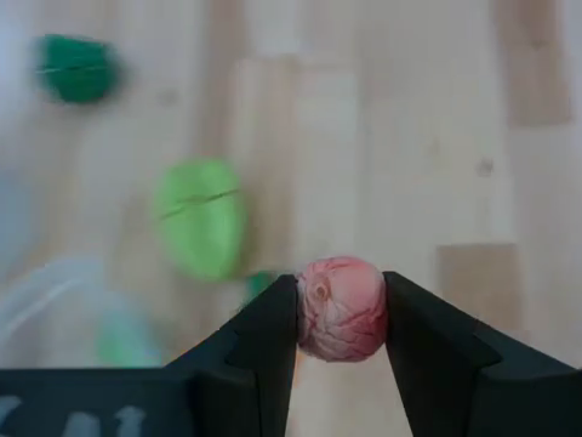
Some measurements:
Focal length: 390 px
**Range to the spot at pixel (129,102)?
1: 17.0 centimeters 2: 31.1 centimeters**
2: 31.1 centimeters

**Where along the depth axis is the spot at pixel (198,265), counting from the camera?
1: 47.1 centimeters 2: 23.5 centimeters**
2: 23.5 centimeters

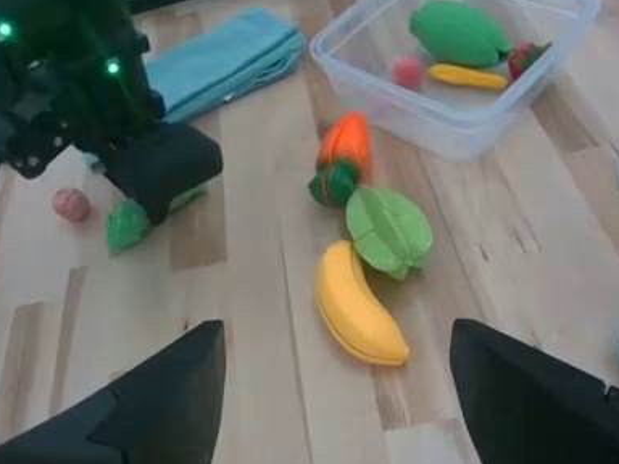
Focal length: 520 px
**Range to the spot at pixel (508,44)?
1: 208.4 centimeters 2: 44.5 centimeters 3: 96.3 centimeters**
2: 44.5 centimeters

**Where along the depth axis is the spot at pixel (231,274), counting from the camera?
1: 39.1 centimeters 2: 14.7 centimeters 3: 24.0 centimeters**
1: 39.1 centimeters

